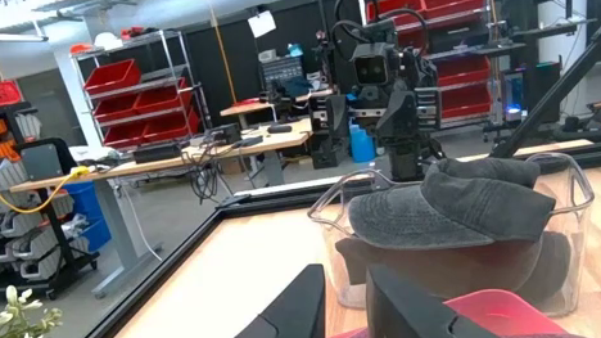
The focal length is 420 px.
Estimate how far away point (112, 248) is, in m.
3.55
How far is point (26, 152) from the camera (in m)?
2.48
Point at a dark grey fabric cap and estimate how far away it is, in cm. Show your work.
Position in the image: (452, 211)
Edges: (349, 207), (552, 207)
Size in the image = 552 - 349 = 203 px
True size ≈ 18.0 cm
Distance from the camera = focal length * true size / size in the image = 420 * 18.0 / 203 = 37.2 cm
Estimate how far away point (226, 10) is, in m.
4.56
